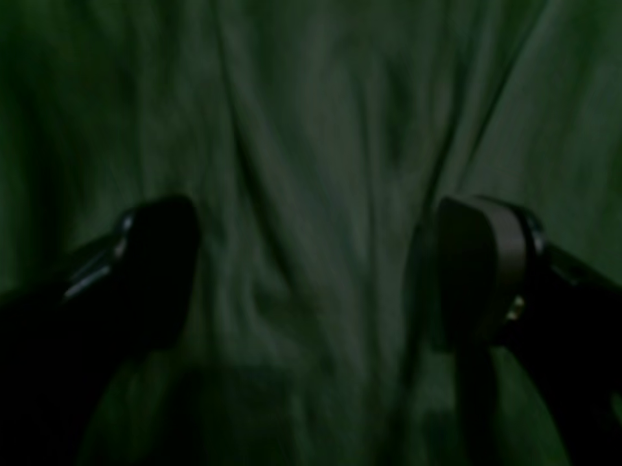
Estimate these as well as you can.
In this photo, does pixel (190, 99) lie less than 2 in from the point the shot was taken from?

no

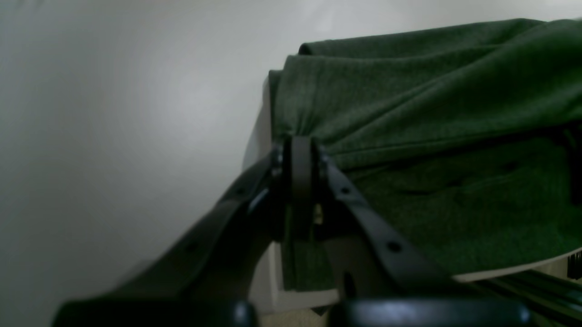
In this photo, does pixel (399, 204) lie less than 8 in from the point the shot was taken from?

yes

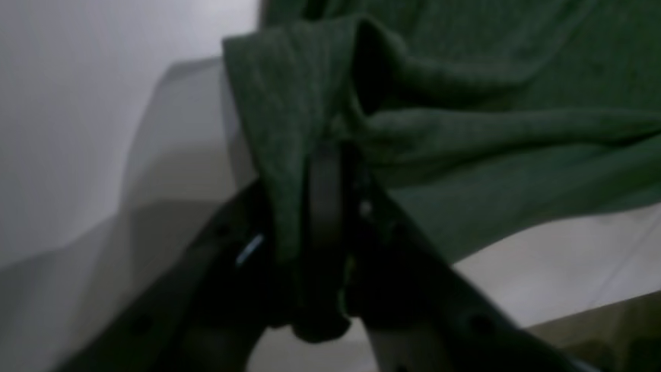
In this photo, does pixel (551, 155) lie less than 4 in from the point the shot was taken from?

no

